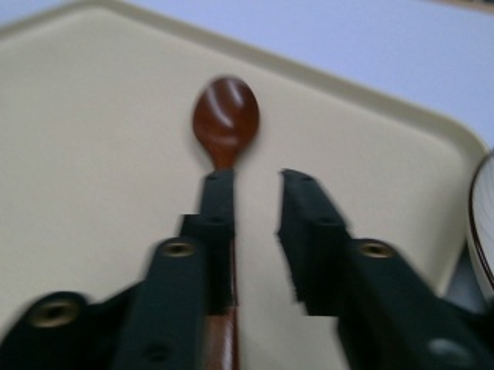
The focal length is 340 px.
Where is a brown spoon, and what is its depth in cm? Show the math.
Location: (227, 114)
Edge pixels: (198, 103), (250, 140)
Size in the image = √((250 - 198)² + (140 - 103)²) = 64 px
Physical size ≈ 3.9 cm
Distance from the camera = focal length · physical size / size in the image = 340 · 3.9 / 64 = 20.7 cm
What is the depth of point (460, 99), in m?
0.24
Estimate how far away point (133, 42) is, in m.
0.29
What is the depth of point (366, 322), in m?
0.06
